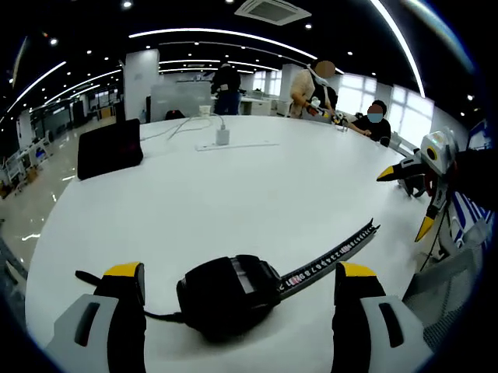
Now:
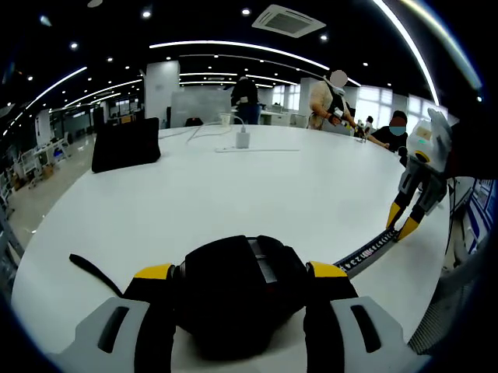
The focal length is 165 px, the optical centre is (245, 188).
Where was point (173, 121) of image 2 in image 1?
[152, 111]
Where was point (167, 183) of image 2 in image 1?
[153, 188]
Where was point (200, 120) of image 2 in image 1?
[180, 112]
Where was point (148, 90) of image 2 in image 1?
[127, 80]
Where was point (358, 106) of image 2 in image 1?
[340, 93]
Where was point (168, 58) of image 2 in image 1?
[148, 47]
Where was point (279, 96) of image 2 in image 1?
[260, 82]
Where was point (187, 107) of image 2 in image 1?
[167, 97]
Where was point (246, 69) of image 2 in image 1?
[227, 55]
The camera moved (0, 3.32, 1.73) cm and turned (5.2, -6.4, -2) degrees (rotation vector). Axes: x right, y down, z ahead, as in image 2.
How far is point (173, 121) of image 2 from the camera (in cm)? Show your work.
Same point in image 1: (152, 111)
Lens distortion: too large to triangulate
Depth ≈ 99.6 cm
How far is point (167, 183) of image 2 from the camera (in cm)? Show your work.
Same point in image 1: (153, 188)
Lens distortion: too large to triangulate
Depth ≈ 30.9 cm
